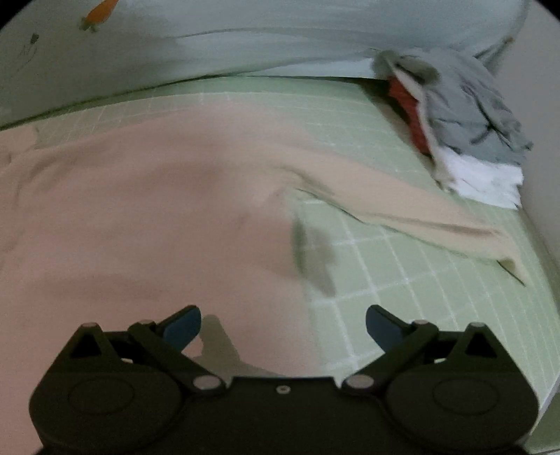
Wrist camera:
### From where this photo was taken, how far away is pixel (256, 267)? Use centimetres.
Roughly 18.2 centimetres.

### Find a pink garment. Give the pixel, then the depth in centimetres.
(140, 210), 18.3 centimetres

### Which is at less depth: pixel (239, 202) or pixel (244, 120)?
Pixel (239, 202).

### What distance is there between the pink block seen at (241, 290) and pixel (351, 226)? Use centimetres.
Not in the image.

### Does the sheet seen at (403, 280) fall at a range of less than 42 centimetres from the camera?
Yes.

